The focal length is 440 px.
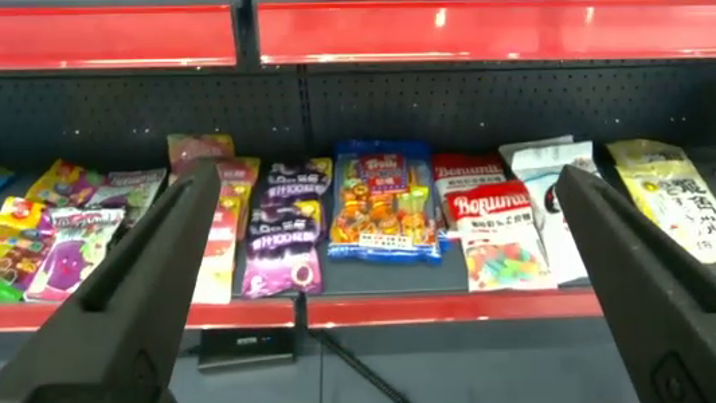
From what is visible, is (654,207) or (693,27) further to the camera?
(654,207)

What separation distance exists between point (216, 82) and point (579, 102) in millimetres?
597

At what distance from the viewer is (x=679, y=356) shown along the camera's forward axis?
7.8 centimetres

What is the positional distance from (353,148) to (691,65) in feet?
1.81

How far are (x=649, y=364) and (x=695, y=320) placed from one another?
16 mm

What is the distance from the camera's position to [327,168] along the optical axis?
739 millimetres

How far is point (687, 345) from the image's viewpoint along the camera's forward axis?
7.6cm

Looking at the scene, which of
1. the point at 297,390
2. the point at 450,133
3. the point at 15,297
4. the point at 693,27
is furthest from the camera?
the point at 297,390

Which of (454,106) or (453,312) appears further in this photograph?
(454,106)

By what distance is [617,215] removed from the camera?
104 mm

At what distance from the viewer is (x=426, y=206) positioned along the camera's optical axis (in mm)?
678

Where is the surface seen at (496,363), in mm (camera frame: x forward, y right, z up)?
(948, 297, -348)

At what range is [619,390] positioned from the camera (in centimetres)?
92.0

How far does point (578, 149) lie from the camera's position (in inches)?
28.47

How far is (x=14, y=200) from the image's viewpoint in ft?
2.27

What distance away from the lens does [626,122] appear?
778 millimetres

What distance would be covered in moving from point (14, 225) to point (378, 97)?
0.60 metres

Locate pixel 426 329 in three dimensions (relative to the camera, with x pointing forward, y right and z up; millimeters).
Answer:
(986, 153, -287)

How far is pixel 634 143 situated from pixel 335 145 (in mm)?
543

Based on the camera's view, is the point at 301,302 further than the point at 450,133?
No

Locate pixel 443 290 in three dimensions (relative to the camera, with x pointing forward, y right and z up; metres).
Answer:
(0.616, 0.120, -0.125)

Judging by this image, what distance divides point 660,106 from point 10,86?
3.498ft

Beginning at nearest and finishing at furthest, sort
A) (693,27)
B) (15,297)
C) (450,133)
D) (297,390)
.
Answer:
(693,27) → (15,297) → (450,133) → (297,390)
